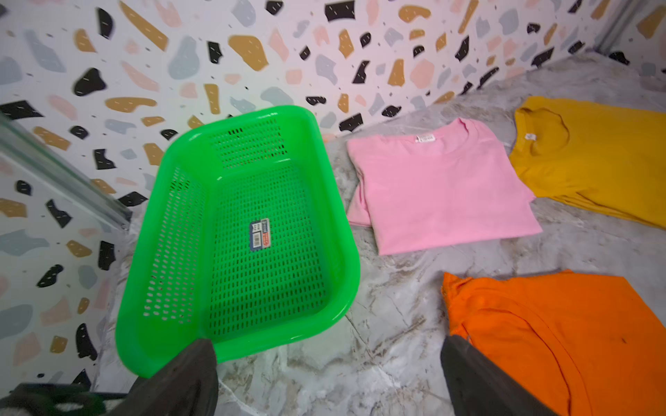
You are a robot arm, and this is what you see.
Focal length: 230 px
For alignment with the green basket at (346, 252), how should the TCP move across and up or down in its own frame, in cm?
1.8 right / 6.2 down

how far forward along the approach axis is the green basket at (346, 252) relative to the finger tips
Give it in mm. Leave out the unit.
149

